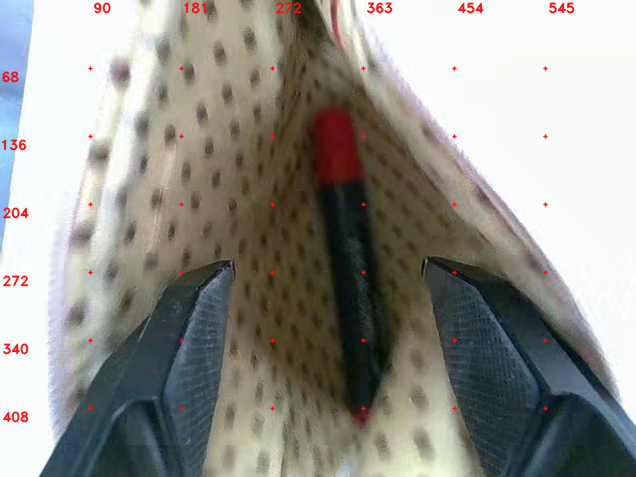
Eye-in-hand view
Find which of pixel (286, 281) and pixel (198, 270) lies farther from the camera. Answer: pixel (286, 281)
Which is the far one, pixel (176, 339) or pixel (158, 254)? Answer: pixel (158, 254)
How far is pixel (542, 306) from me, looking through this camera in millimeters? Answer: 63
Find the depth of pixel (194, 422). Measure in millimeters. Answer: 63
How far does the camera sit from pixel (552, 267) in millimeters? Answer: 62
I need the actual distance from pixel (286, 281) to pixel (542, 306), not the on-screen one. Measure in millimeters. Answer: 81
